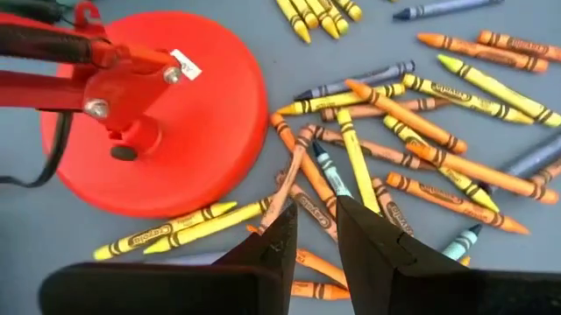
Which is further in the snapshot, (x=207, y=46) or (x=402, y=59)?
(x=402, y=59)

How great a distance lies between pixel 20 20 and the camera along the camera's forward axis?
0.090 meters

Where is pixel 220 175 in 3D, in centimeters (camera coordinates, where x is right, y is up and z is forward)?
(-3.7, -0.9, 16.9)

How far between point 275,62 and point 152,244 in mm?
155

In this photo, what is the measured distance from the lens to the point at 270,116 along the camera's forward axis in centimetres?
20.4

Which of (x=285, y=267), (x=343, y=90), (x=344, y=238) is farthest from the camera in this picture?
(x=343, y=90)

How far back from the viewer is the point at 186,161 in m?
0.170

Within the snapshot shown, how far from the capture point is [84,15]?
0.111 meters

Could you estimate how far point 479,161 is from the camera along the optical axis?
191 mm

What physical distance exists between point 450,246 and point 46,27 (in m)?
0.221

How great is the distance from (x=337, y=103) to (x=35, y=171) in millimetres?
218

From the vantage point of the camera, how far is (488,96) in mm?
204

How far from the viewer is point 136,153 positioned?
16.0 centimetres

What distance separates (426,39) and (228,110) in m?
0.160

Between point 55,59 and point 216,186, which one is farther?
point 216,186

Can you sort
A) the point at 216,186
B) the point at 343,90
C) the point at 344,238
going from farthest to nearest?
the point at 343,90 → the point at 216,186 → the point at 344,238

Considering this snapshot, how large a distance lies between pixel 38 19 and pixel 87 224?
0.439ft

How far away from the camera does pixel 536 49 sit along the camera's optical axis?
20.8 cm

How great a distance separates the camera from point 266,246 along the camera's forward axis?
6.6 centimetres

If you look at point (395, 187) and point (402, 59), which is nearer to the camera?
point (395, 187)

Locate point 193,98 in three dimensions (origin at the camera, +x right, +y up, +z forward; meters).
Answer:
(-0.057, 0.039, 0.180)

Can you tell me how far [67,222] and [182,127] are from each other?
10.3 cm

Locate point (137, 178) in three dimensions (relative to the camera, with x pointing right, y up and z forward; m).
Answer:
(-0.087, -0.011, 0.168)
